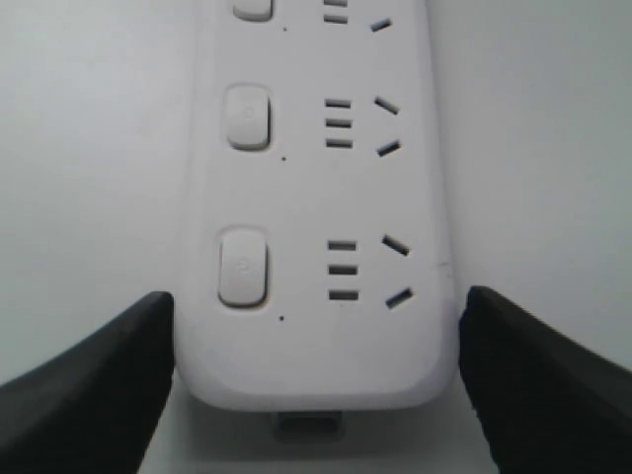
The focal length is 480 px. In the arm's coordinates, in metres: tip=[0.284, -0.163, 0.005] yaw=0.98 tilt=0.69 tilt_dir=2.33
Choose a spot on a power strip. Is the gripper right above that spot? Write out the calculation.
Power strip: at (317, 305)
Spot straight below the gripper: (320, 344)
Error right in the image ≈ -0.003 m
Error up in the image ≈ 0.009 m
Image right, in the arm's axes = (cos(yaw), sin(yaw)) = (cos(0.98), sin(0.98)) = (0.557, 0.830)
Image up, in the arm's axes = (-sin(yaw), cos(yaw)) = (-0.830, 0.557)
Move = error right × image right + error up × image up = -0.003 × (0.557, 0.830) + 0.009 × (-0.830, 0.557) = (-0.009, 0.003) m
Target = tip + move = (0.284, -0.163) + (-0.009, 0.003) = (0.275, -0.160) m
Distance to move = √((-0.009)² + 0.003²) = 0.009 m
Lined up (within 0.02 m)? 0.009 < 0.02, so yes
